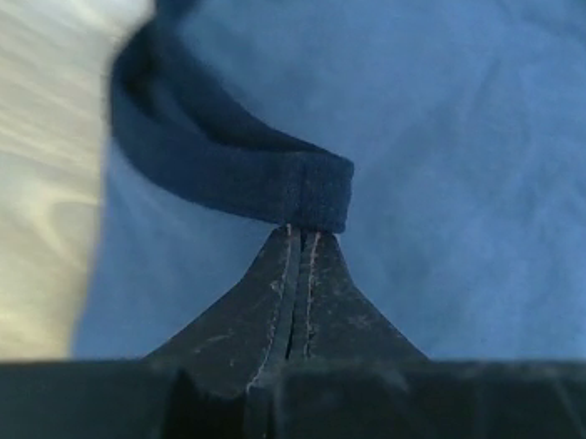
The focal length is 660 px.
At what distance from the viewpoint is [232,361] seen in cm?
7.9

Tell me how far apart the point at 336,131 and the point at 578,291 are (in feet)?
0.35

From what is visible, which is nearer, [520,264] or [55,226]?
[55,226]

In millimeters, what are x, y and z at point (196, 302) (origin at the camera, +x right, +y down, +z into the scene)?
(-30, 26, 208)

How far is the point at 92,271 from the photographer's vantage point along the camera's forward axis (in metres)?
0.21

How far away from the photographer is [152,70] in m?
0.19

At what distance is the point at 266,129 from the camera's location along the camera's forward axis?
0.17 metres

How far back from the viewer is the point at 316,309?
0.10 meters

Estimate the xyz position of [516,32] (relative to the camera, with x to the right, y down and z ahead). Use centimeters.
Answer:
(7.1, -5.9, 19.9)

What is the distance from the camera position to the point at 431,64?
20.0cm

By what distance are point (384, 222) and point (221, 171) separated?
0.07m

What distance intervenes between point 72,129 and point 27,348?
7.1 cm

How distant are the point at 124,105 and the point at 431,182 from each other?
99mm

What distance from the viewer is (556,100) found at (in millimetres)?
207

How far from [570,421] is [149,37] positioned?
17.6cm

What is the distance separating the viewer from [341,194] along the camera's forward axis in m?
0.16

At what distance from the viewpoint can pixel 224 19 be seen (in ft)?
0.62

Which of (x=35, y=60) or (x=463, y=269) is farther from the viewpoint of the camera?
(x=463, y=269)

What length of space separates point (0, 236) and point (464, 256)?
0.15 meters

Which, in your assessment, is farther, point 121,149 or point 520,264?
point 520,264

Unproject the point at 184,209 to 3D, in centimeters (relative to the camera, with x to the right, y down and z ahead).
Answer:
(-3.3, -0.3, 20.1)
